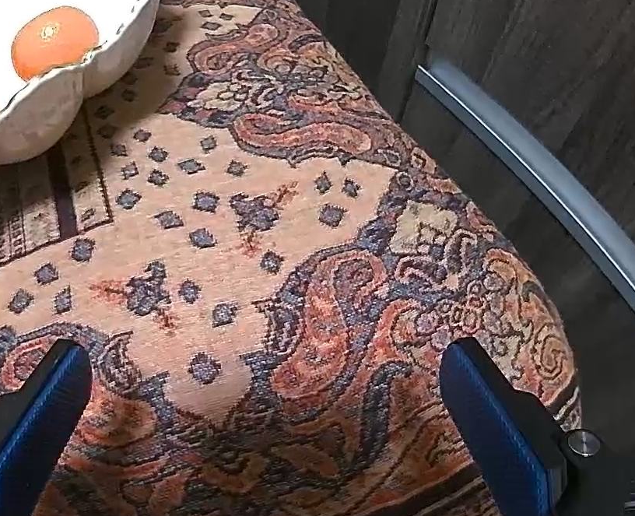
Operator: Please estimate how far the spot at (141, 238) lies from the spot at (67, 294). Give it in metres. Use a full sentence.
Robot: A straight line from the spot at (141, 238) to the spot at (67, 294) would be 0.037m long.
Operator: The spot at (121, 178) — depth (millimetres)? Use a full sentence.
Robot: The spot at (121, 178) appears at a camera distance of 194mm.
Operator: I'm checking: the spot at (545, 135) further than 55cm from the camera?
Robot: Nope.
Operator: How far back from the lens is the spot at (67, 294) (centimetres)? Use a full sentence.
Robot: The spot at (67, 294) appears at a camera distance of 16.4cm.
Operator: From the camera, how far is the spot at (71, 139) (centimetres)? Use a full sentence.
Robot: Relative to the camera, the spot at (71, 139) sits at a depth of 20.3cm.
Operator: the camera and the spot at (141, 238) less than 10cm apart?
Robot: Nope.
